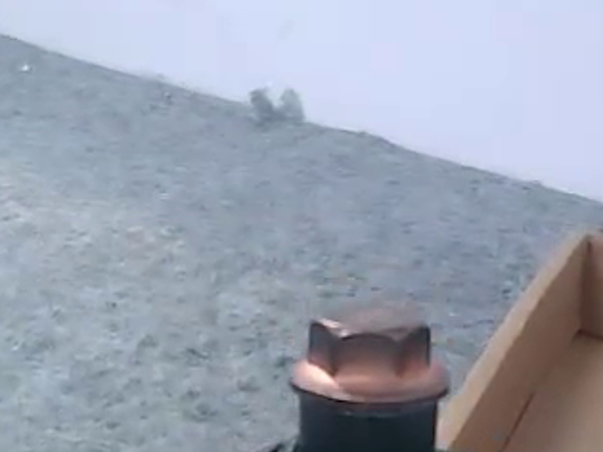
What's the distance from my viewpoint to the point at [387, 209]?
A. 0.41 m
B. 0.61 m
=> A
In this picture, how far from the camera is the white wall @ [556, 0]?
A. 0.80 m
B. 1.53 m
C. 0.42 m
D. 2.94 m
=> C
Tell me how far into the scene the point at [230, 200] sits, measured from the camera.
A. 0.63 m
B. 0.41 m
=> B
